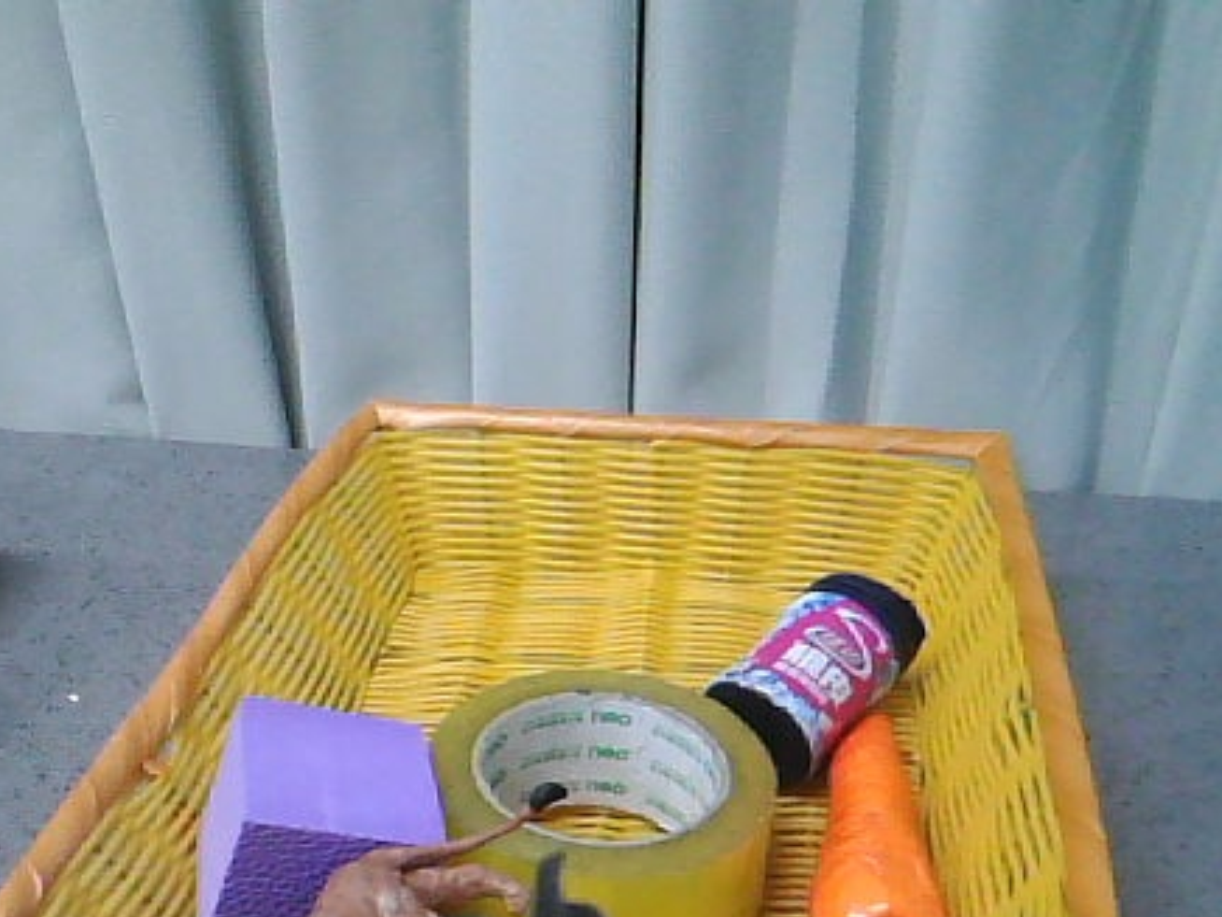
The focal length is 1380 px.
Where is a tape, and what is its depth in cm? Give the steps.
Position in the image: (640, 750)
Opposite edges: (480, 694), (761, 904)
Span in the image = sqrt((761 - 480)^2 + (904 - 694)^2) = 351 px
Actual span: about 11.3 cm
Distance = focal length * actual span / span in the image = 1380 * 11.3 / 351 = 44.4 cm
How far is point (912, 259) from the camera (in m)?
0.664
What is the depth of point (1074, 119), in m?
0.622
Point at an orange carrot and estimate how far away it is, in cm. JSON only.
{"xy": [878, 890], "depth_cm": 39.6}
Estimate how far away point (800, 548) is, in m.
0.609
